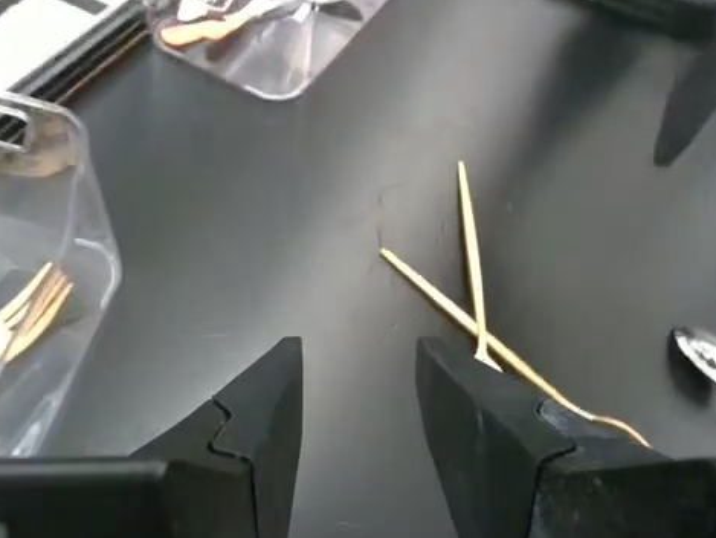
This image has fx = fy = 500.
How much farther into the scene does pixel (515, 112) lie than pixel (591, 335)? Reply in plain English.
Something like 96 mm.
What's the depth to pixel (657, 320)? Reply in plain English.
It's about 341 mm away.
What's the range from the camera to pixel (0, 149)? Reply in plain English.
That's 329 mm.
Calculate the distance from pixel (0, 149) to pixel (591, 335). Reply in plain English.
~422 mm
